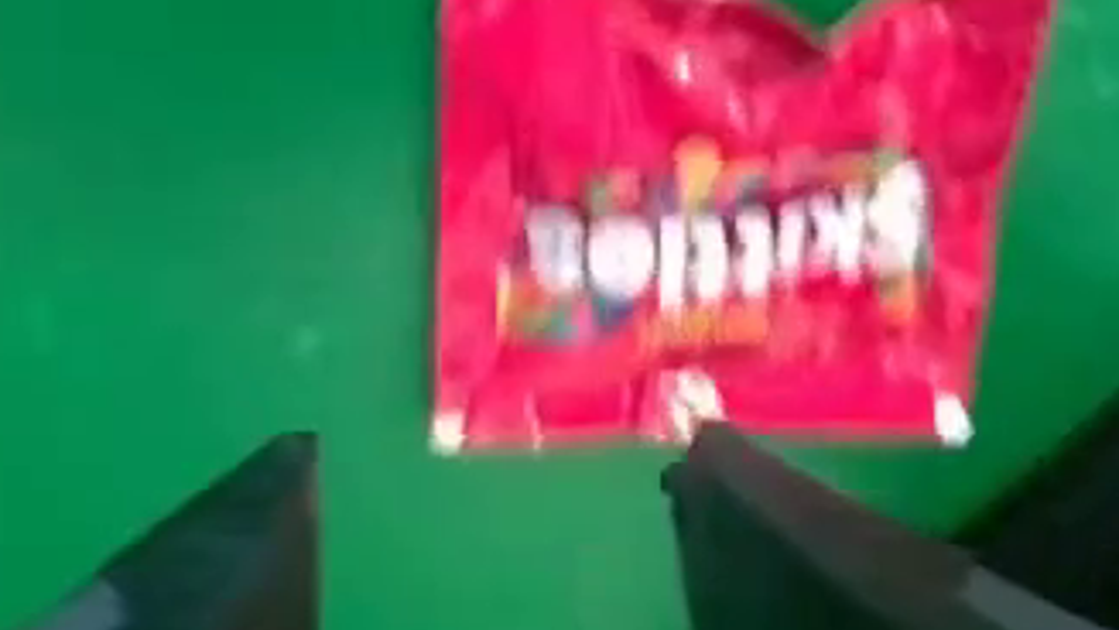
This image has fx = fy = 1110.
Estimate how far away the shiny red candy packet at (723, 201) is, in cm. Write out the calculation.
Real size ≈ 7.9 cm
Opposite edges: (441, 200), (998, 203)
Size in the image = √((998 − 441)² + (203 − 200)²) = 557 px
Distance from the camera = focal length × real size ÷ size in the image = 1110 × 7.9 ÷ 557 = 15.7 cm
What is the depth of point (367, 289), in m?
0.16
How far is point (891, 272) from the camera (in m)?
0.16
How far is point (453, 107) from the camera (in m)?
0.15
